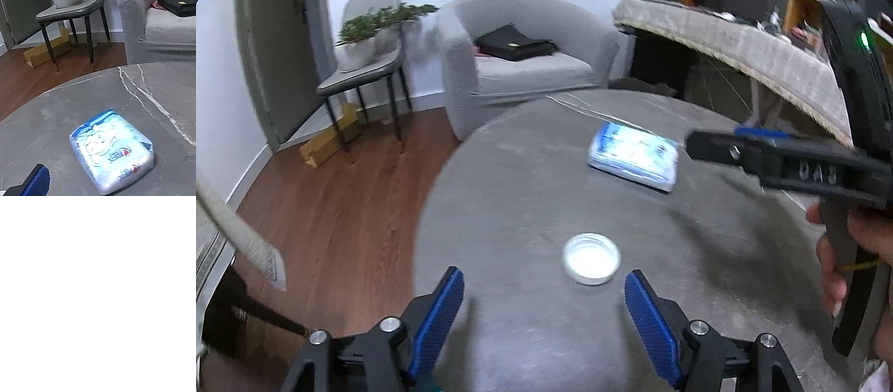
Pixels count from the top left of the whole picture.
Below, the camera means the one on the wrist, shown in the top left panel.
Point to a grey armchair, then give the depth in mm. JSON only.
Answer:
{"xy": [191, 15], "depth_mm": 930}

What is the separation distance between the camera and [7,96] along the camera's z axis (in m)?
1.38

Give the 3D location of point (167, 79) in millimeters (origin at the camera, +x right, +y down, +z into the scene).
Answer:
(94, -26, 269)

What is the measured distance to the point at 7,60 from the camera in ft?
6.51

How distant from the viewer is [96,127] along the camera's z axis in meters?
0.20

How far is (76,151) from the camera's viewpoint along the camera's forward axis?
0.19 metres

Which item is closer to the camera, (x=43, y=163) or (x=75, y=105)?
(x=43, y=163)

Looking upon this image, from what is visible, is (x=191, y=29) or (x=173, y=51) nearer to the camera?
(x=191, y=29)

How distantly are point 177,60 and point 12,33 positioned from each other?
6.548ft

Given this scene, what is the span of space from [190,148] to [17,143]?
0.19 meters

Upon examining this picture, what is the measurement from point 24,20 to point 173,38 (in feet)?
6.78

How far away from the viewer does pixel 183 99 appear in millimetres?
231

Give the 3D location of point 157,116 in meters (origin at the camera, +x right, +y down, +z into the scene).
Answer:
(0.065, 0.020, 0.218)

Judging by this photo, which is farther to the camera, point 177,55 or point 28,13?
point 28,13

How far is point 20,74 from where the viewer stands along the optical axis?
1.62 m

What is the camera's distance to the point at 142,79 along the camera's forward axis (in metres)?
0.28

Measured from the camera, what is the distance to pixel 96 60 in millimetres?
1500

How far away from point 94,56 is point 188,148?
143.7 centimetres
